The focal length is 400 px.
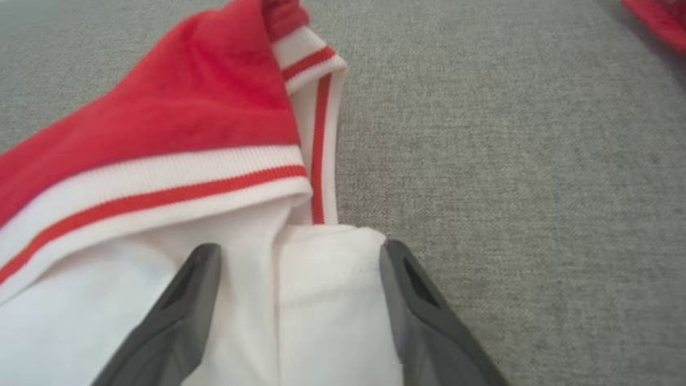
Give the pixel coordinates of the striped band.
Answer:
(159, 197)

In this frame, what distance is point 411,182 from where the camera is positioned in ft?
0.398

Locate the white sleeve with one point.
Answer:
(321, 328)

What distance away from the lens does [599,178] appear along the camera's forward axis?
0.116 m

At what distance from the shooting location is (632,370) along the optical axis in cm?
8.8

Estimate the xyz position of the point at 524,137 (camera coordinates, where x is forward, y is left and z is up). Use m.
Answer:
(0.127, -0.055, 0.017)

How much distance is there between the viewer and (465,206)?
115 millimetres

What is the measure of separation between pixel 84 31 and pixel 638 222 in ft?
0.858

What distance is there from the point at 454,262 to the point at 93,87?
17.1cm

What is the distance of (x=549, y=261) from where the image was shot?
103 millimetres

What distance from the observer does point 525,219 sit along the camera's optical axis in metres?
0.111

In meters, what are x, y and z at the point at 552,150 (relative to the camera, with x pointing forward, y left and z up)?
(0.124, -0.062, 0.012)

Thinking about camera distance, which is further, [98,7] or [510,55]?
[98,7]

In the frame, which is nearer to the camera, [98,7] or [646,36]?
[646,36]

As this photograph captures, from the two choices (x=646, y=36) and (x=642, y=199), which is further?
(x=646, y=36)

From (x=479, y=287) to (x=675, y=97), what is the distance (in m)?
0.094

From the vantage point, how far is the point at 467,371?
0.226 ft

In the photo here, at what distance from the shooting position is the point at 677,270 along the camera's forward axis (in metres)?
0.099
